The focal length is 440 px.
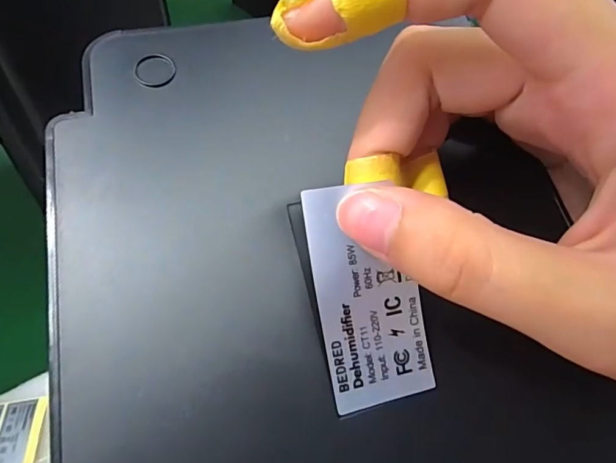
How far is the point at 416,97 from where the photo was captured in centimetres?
9.4

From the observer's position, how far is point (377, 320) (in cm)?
11.1

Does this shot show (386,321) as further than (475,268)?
Yes

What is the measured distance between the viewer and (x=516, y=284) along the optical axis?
8.1 centimetres

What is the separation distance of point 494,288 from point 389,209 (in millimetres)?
25

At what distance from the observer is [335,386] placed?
0.111m

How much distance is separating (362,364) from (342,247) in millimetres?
30

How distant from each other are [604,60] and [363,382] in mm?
87

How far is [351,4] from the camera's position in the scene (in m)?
0.074

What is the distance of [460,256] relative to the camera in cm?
8.2

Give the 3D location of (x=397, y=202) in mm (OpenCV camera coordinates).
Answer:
(20, -6, 91)

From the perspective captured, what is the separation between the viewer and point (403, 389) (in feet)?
0.367

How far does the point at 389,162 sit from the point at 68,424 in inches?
3.51

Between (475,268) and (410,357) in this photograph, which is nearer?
(475,268)

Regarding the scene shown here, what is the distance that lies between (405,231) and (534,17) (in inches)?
1.83

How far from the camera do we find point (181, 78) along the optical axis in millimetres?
137

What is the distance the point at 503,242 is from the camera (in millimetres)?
83

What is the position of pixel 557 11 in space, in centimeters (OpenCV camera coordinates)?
(4.4, -3.8, 6.8)

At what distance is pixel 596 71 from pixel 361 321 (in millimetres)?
74

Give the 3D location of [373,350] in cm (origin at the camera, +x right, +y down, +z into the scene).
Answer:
(1.7, 2.9, 11.2)
